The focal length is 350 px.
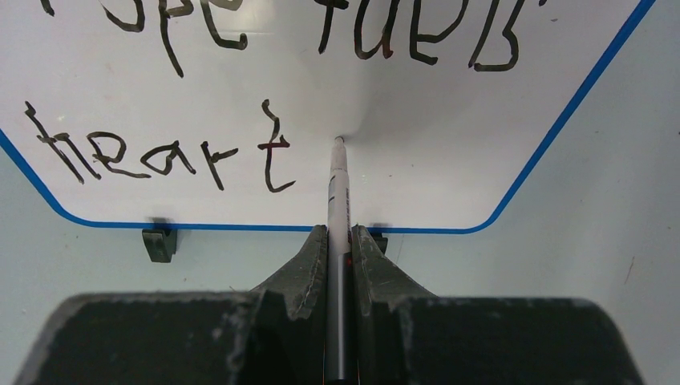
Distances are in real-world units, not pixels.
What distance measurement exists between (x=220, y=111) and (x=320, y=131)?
2.02 inches

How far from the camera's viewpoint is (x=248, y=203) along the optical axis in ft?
0.735

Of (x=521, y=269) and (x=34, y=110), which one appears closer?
(x=34, y=110)

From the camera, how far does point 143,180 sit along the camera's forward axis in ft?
0.666

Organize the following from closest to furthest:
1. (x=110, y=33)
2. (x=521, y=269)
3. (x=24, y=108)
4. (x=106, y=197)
1. (x=110, y=33)
2. (x=24, y=108)
3. (x=106, y=197)
4. (x=521, y=269)

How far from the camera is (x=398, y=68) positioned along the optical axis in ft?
0.522

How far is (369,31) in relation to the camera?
0.146m

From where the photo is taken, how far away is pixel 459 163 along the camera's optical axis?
207mm

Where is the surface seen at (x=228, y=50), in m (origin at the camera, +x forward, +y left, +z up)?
(0.149, 0.049, 0.062)

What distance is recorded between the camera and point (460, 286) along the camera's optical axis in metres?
0.283

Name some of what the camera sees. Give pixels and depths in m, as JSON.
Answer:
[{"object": "marker", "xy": [339, 188], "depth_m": 0.159}]

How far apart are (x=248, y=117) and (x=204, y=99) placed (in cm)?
2.2

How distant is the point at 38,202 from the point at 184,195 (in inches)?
4.99

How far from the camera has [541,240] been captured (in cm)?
29.2

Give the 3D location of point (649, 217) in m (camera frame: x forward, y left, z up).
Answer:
(0.304, -0.272, -0.021)

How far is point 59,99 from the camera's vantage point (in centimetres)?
16.2

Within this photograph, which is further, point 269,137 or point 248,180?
point 248,180

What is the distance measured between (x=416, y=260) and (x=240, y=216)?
5.60 inches
